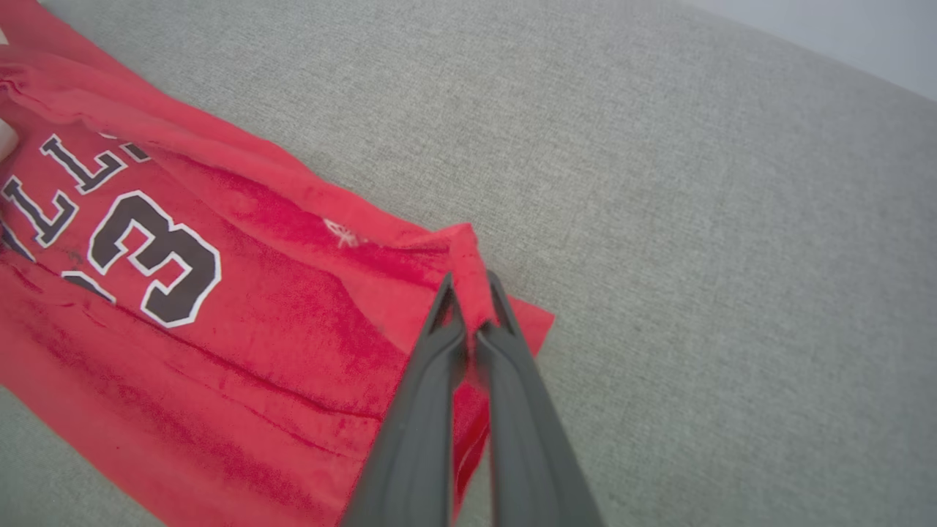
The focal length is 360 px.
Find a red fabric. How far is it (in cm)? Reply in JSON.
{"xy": [256, 307], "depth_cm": 16.4}
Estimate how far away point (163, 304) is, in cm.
16.5
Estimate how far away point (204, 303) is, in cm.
16.5
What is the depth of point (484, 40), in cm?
22.8
